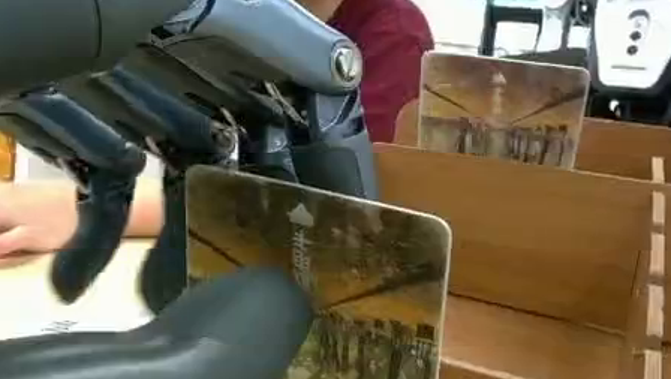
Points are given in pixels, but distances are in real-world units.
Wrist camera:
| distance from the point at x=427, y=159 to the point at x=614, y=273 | 7 centimetres |
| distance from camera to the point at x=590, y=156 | 23 centimetres |
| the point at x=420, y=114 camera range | 22 centimetres |
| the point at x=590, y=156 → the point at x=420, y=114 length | 6 centimetres |
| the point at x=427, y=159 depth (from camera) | 22 centimetres |
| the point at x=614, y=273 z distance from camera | 20 centimetres |
